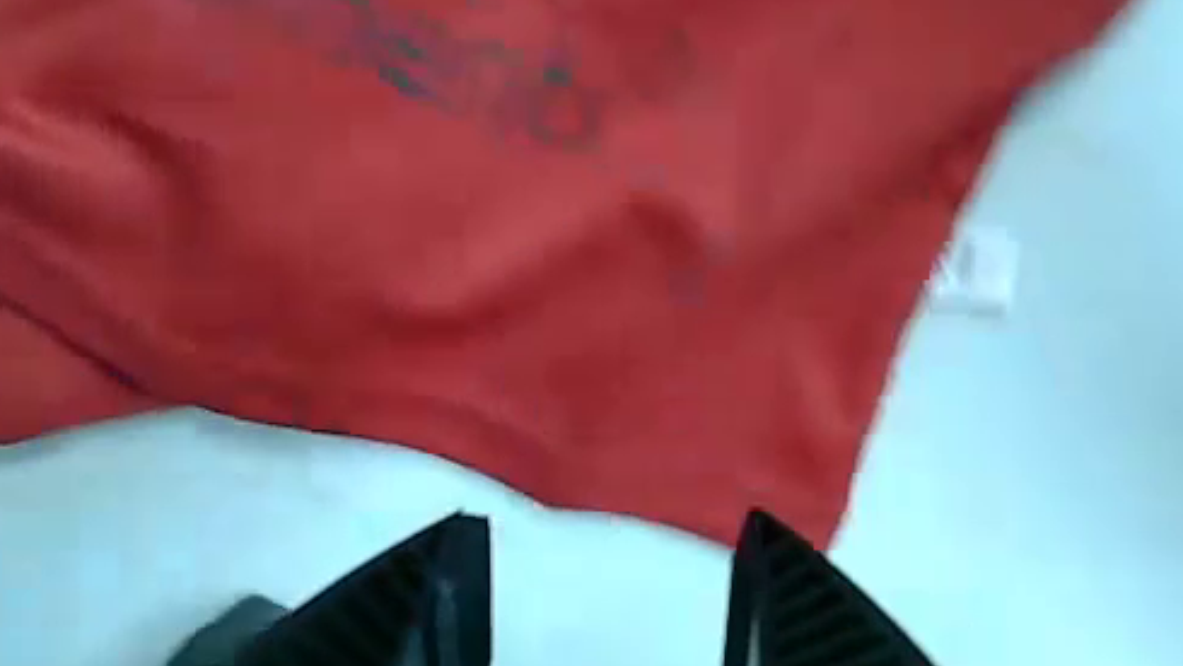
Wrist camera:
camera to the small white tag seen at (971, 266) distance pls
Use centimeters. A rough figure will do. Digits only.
22
